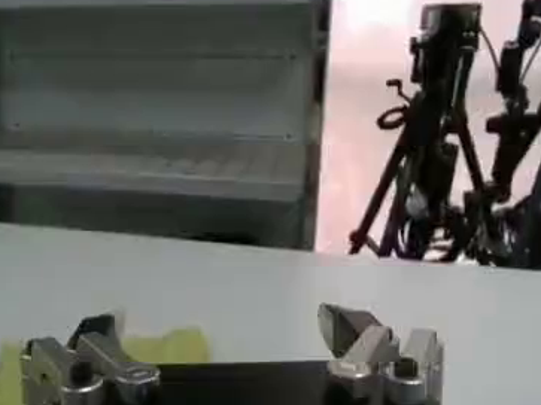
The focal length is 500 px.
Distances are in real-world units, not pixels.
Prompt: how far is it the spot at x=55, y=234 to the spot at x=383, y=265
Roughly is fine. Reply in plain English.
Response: The real-world distance between the spot at x=55, y=234 and the spot at x=383, y=265 is approximately 36 centimetres.

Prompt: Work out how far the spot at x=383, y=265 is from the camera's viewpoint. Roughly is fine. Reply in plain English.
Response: From the look of it, the spot at x=383, y=265 is 51 centimetres from the camera.

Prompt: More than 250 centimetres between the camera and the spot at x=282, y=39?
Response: No

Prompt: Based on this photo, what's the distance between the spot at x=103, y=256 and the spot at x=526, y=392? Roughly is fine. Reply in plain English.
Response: Measured point to point, the spot at x=103, y=256 and the spot at x=526, y=392 are 38 centimetres apart.

